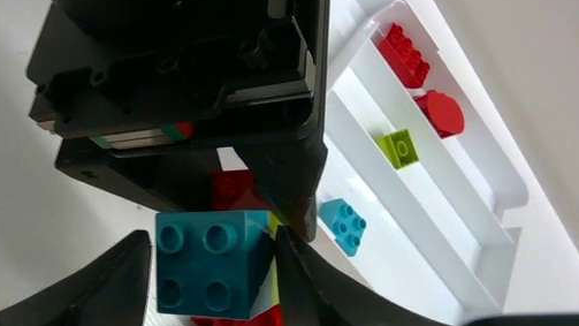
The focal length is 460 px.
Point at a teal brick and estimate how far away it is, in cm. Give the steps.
Pixel: (207, 266)
Opposite edges: (216, 212), (216, 318)
Size in the image = 318 − 212 = 106 px
True size ≈ 3.1 cm
Depth = focal length × true size ÷ size in the image = 460 × 3.1 ÷ 106 = 13.5 cm
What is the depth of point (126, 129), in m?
0.113
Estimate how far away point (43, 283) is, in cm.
23.5
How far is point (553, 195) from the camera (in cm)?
61.6
